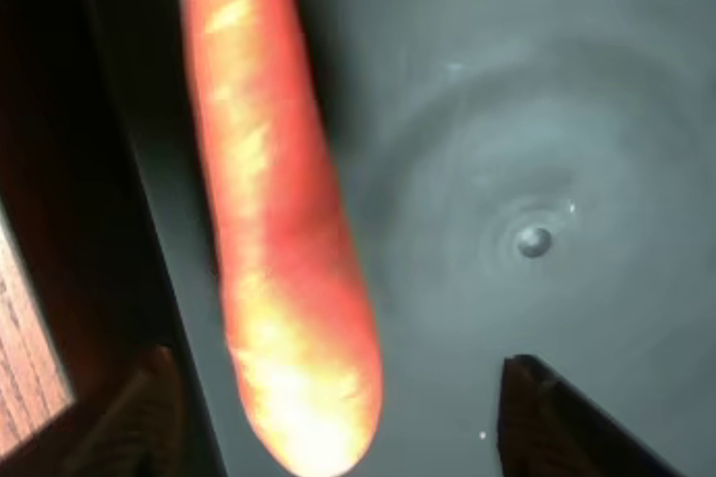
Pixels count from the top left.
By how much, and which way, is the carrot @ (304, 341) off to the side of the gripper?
0.5 centimeters left.
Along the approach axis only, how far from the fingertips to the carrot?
1.7 centimeters.
